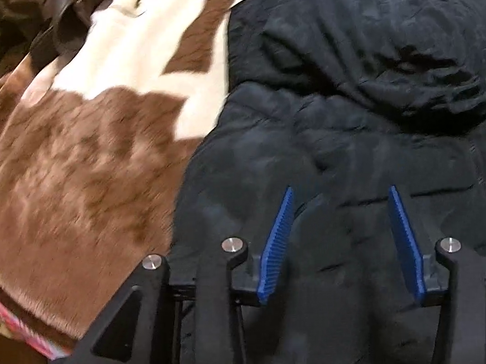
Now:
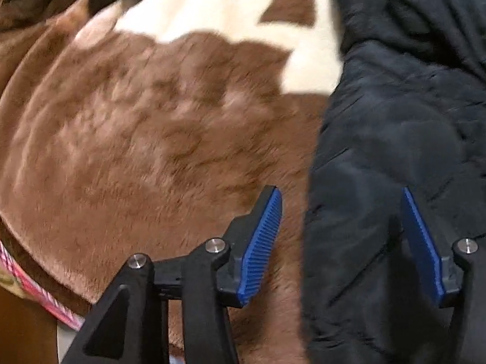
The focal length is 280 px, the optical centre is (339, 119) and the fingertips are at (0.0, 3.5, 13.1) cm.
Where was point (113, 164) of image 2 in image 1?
[52, 212]
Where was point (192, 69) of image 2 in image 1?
[108, 124]
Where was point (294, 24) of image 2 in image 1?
[191, 71]
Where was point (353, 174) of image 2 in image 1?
[204, 213]
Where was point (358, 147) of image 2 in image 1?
[209, 188]
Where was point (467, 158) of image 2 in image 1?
[323, 190]
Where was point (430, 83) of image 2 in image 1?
[297, 116]
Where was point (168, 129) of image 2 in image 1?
[87, 180]
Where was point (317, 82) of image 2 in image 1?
[204, 126]
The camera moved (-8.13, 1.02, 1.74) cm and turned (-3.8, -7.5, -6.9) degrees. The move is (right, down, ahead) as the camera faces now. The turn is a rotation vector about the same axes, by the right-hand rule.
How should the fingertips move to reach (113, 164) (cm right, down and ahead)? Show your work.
Match in image 1: (52, 212)
Lens distortion: too large to triangulate
Estimated depth ≈ 16.9 cm
Right of the camera ≈ -18.3 cm
Down from the camera ≈ 3.7 cm
Offset = (right, down, depth) − fingertips = (-18.3, 3.7, 16.9) − (0.0, 3.5, 13.1) = (-18.3, 0.2, 3.8) cm
Would the fingertips close on that exact spot? no
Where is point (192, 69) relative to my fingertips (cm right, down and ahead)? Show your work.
Match in image 1: (108, 124)
Lens distortion: too large to triangulate
Estimated depth ≈ 25.7 cm
Right of the camera ≈ -15.2 cm
Down from the camera ≈ -5.1 cm
Offset = (right, down, depth) − fingertips = (-15.2, -5.1, 25.7) − (0.0, 3.5, 13.1) = (-15.2, -8.6, 12.6) cm
Would the fingertips close on that exact spot? no
